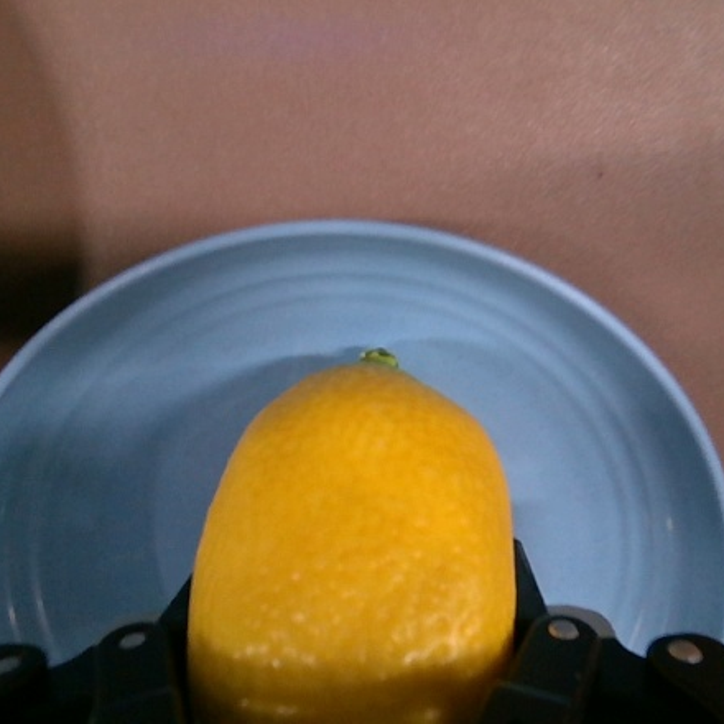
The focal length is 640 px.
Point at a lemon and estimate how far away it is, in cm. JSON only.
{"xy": [351, 599], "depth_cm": 9.6}
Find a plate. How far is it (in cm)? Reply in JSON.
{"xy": [88, 461], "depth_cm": 16.1}
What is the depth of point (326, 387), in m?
0.126
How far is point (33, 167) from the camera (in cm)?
15.4
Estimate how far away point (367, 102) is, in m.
0.154
